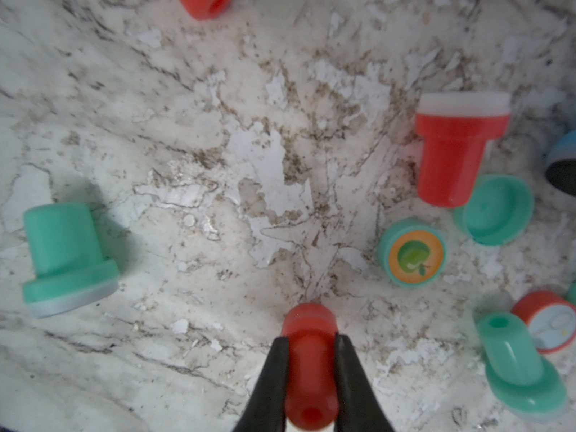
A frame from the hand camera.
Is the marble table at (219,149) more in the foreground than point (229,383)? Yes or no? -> yes
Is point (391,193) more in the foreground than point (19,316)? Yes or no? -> yes
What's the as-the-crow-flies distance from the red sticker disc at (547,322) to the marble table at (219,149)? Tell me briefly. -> roughly 157mm
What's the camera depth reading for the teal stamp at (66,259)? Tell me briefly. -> 90mm from the camera.
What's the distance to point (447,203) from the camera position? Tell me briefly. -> Its depth is about 80mm.
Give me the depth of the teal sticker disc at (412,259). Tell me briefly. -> Depth: 95mm.
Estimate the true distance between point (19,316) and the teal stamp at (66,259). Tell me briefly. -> Somewhere around 61mm.
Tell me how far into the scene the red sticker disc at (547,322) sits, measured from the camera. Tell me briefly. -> About 100mm.
